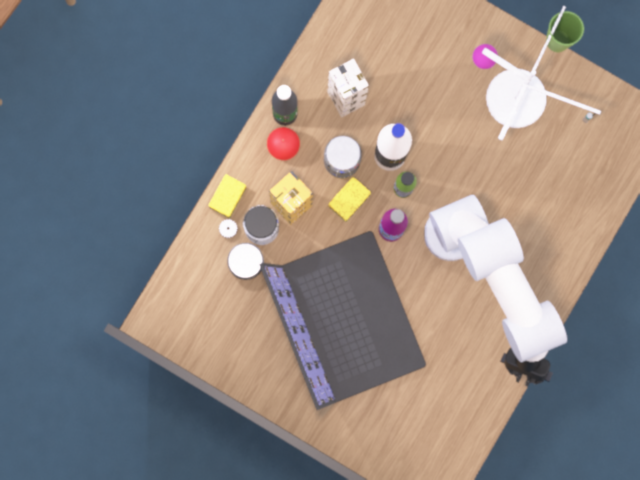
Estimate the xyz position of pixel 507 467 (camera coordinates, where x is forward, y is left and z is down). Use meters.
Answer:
(4.201, -0.549, 0.666)

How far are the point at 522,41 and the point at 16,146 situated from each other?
5.372 ft

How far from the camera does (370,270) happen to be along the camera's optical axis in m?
3.39

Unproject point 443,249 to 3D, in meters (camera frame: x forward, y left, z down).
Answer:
(3.371, -0.290, 0.022)

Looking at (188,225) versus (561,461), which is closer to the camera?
(188,225)

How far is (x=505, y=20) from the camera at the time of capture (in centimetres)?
347.6

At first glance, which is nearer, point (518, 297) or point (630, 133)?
point (518, 297)

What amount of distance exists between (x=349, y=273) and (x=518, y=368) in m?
0.47

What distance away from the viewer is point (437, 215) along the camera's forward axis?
3.18 meters

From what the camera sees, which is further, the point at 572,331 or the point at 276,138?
the point at 572,331

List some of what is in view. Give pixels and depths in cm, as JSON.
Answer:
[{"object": "jar", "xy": [261, 225], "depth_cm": 329.3}, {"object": "sponge", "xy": [227, 196], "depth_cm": 337.9}]

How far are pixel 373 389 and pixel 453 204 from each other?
0.49 meters

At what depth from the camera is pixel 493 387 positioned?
3.37 m

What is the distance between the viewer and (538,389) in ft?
13.88

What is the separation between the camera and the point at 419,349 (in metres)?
3.37

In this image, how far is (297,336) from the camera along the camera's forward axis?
3220mm

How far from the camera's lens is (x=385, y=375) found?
11.012ft

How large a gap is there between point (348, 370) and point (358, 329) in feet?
0.32
